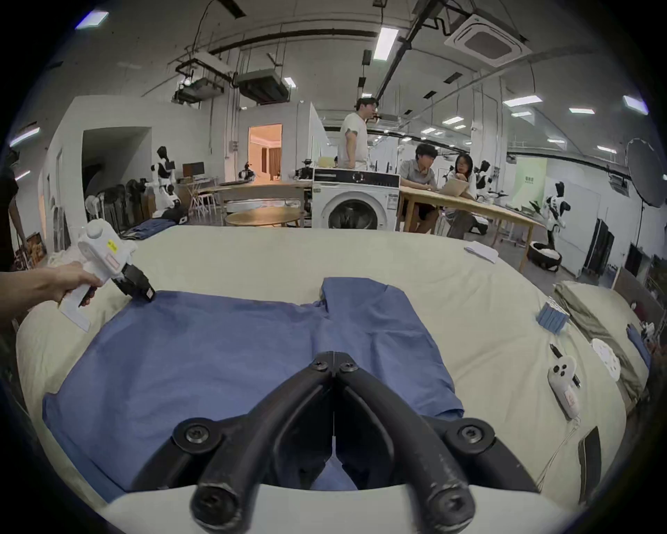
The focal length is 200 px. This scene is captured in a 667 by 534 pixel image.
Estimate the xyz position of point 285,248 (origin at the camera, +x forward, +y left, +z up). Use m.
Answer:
(0.632, 0.156, 0.061)

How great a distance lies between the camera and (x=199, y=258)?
0.53 metres

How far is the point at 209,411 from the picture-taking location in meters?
0.16

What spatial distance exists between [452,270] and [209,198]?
4532 millimetres

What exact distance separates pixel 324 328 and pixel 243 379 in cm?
14.1

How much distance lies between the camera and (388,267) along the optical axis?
53.9 cm

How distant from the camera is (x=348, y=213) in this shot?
132.7cm

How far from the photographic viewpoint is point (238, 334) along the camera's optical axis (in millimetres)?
274

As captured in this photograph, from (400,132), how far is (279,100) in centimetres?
508.5

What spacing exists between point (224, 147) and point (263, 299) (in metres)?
6.13

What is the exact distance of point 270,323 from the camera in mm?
300

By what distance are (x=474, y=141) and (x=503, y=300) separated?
696.0 cm

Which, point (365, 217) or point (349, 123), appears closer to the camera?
point (365, 217)

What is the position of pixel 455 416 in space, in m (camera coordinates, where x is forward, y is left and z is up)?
(0.161, -0.147, -0.179)

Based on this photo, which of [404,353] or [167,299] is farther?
[167,299]

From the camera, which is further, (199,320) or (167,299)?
(167,299)

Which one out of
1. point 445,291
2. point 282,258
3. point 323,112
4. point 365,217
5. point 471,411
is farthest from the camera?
point 323,112

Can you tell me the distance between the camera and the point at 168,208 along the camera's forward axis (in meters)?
2.65

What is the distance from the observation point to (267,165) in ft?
19.24

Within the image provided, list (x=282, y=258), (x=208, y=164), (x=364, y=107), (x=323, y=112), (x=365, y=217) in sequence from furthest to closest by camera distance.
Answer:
(x=323, y=112)
(x=208, y=164)
(x=364, y=107)
(x=365, y=217)
(x=282, y=258)

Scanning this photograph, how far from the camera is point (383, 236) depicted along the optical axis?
0.81 metres

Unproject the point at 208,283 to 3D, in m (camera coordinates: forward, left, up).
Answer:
(0.410, 0.299, -0.040)

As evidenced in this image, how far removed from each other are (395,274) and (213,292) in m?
0.45
